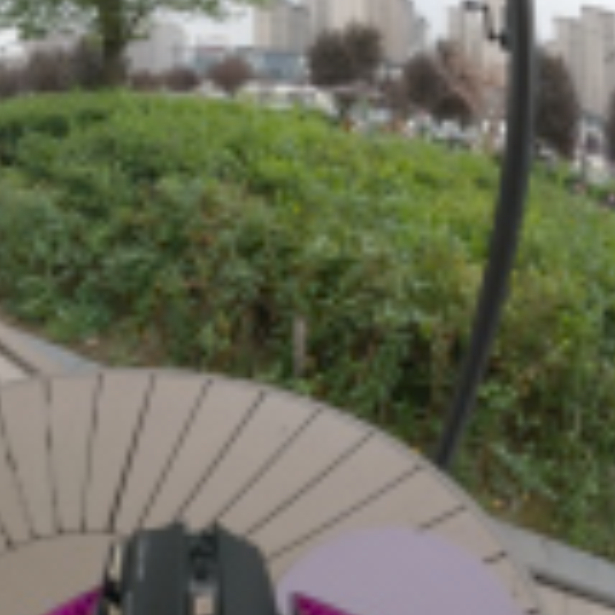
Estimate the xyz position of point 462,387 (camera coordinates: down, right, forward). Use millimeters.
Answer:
(143, 307, 944)

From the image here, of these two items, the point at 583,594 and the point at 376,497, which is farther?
the point at 583,594

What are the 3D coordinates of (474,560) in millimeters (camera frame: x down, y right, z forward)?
(226, 169, 416)

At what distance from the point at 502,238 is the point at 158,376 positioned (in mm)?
602

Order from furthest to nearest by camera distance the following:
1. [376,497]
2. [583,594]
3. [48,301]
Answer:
[48,301] > [583,594] > [376,497]

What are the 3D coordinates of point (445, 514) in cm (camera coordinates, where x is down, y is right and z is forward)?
(20.3, 15.1, 47.7)

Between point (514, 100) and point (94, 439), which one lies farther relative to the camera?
point (514, 100)

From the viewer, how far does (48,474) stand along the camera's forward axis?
435 millimetres

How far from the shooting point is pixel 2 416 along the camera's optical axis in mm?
505

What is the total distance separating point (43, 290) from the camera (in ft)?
7.194

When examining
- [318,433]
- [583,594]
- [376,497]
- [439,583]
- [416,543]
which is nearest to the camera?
[439,583]

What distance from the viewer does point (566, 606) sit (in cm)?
119.6

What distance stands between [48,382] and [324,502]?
0.384 meters

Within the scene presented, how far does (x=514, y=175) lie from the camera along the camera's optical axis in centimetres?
76.5

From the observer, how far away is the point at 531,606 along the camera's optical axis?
1.220ft

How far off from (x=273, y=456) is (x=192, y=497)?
106 mm

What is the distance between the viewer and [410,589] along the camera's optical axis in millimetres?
377

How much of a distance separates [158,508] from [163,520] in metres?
0.015

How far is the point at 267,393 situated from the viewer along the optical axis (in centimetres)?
63.4

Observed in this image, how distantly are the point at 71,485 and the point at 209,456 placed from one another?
0.148 metres

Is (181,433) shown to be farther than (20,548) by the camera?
Yes

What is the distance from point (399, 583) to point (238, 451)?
0.226m

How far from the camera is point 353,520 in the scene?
1.475 feet
